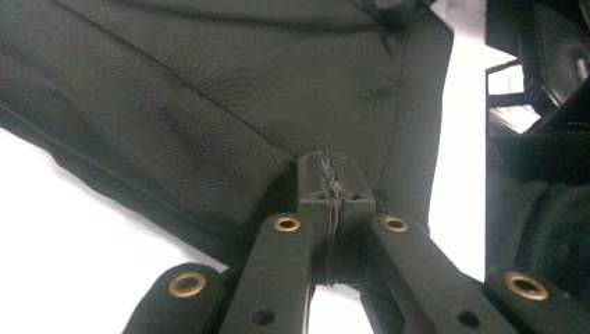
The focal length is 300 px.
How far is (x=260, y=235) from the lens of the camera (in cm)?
7.0

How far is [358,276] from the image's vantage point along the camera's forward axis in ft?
0.277

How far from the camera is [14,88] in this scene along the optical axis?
3.55 inches

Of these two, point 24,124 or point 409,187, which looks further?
point 409,187

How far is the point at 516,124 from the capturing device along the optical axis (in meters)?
1.081

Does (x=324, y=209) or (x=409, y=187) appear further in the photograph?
(x=409, y=187)

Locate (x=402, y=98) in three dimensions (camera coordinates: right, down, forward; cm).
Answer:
(5.9, -3.8, 16.6)

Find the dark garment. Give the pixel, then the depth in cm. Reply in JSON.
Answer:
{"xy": [230, 98], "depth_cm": 12.0}

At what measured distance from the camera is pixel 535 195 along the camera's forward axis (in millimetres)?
198

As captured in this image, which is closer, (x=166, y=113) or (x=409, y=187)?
(x=166, y=113)

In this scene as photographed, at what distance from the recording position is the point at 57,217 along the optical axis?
3.94 inches

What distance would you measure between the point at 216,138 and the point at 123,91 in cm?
3.4

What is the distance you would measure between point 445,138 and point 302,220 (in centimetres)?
12.9

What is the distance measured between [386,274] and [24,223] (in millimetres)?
112

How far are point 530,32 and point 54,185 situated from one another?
3.105 ft

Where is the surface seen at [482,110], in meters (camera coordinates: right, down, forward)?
(0.118, -0.036, 0.189)

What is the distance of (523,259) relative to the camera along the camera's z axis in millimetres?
174

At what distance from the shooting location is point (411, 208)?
0.423 feet
